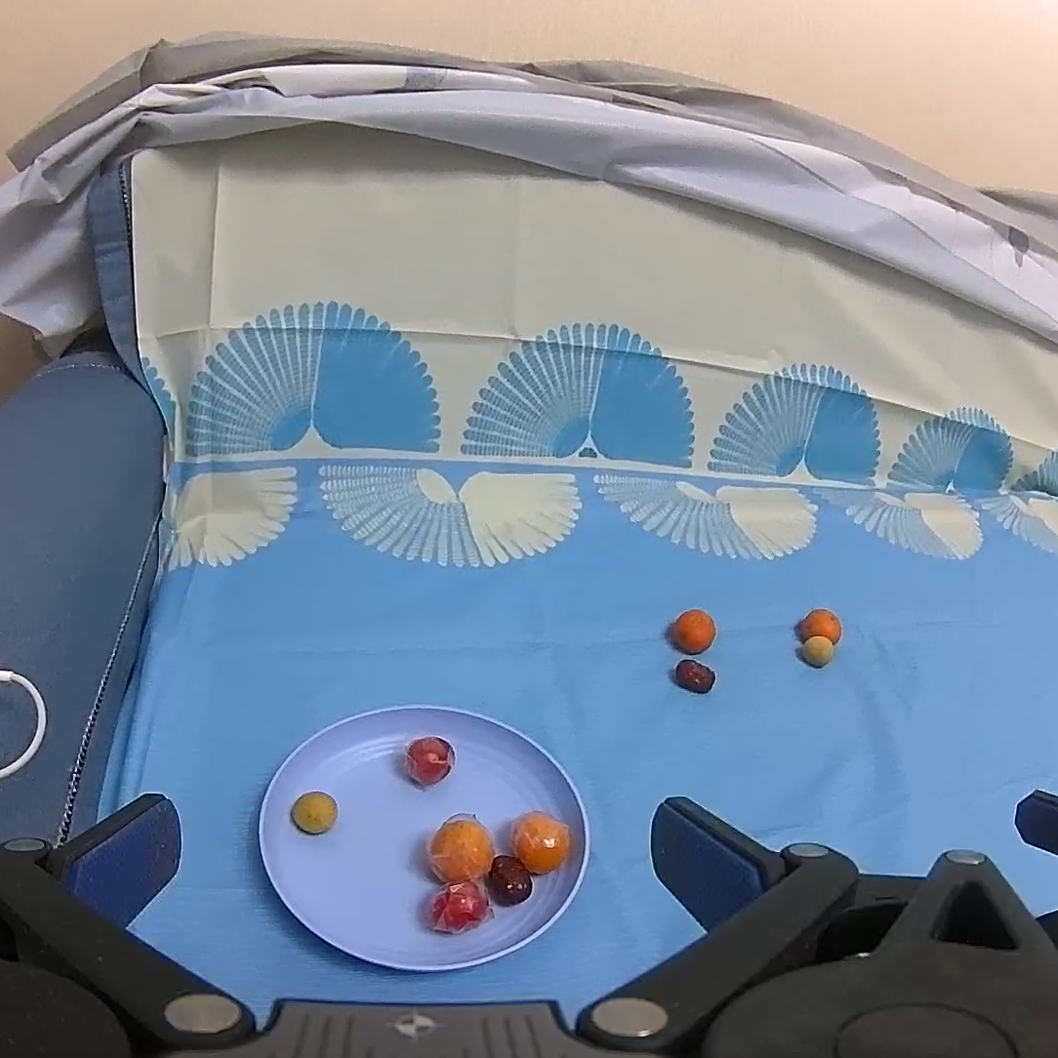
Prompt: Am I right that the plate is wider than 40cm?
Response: no

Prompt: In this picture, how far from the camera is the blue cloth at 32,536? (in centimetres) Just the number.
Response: 45.2

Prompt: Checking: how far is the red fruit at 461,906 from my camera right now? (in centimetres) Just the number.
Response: 37.5

